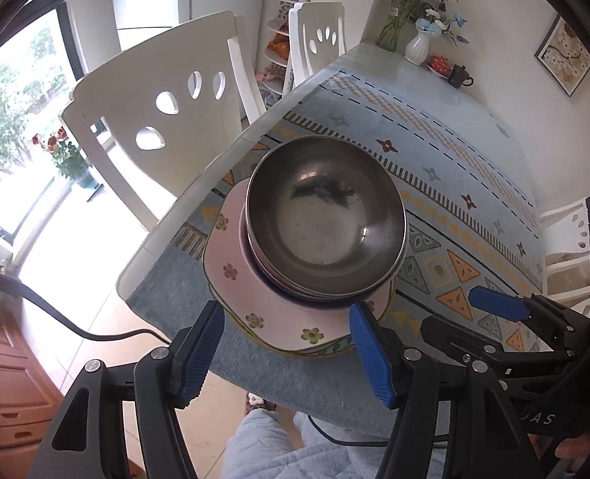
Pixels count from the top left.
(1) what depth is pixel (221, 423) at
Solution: 69.4 centimetres.
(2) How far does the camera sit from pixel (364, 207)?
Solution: 17.9 centimetres.
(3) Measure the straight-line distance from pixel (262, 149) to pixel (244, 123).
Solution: 23.4 centimetres.
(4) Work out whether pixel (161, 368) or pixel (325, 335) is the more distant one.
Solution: Pixel (325, 335).
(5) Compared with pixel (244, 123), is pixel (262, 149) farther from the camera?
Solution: No.
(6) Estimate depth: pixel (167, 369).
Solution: 6.5 centimetres.
